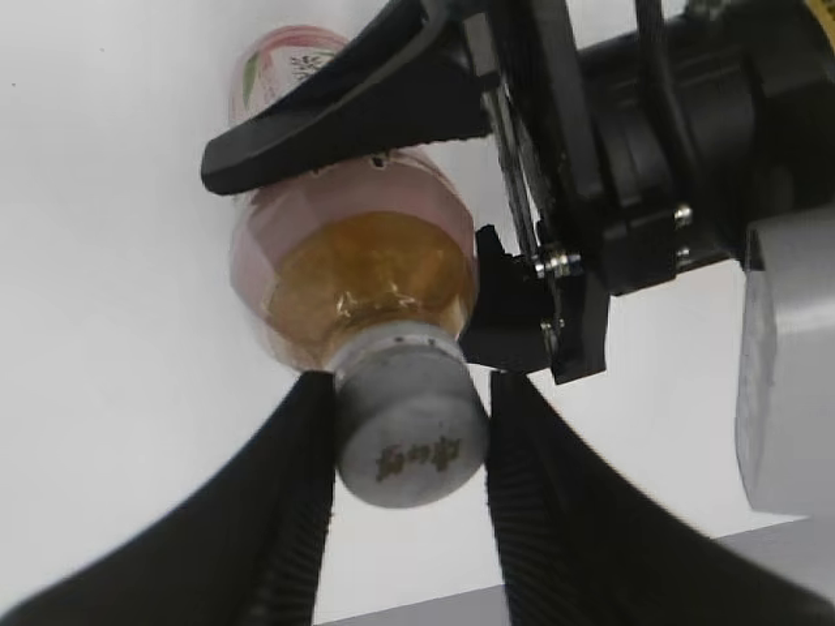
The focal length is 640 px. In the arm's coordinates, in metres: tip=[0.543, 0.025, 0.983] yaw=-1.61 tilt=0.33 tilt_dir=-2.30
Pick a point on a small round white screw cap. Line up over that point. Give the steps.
Small round white screw cap: pixel (406, 438)
Going straight down, the gripper lands at: (414, 423)
Offset right in the image ≈ -0.004 m
Offset up in the image ≈ 0.007 m (measured in the arm's xy plane; from this camera angle, the point appears below the landing spot)
Image right, in the arm's axes = (cos(yaw), sin(yaw)) = (cos(-1.61), sin(-1.61)) = (-0.039, -0.999)
Image up, in the arm's axes = (-sin(yaw), cos(yaw)) = (0.999, -0.039)
Move = offset right × image right + offset up × image up = -0.004 × (-0.039, -0.999) + 0.007 × (0.999, -0.039) = (0.007, 0.004) m
New position = tip + move = (0.543, 0.025) + (0.007, 0.004) = (0.550, 0.029) m
Length of the move = √(0.007² + 0.004²) = 0.008 m
Lined up to begin with (within 0.02 m)? 0.008 < 0.02, so yes
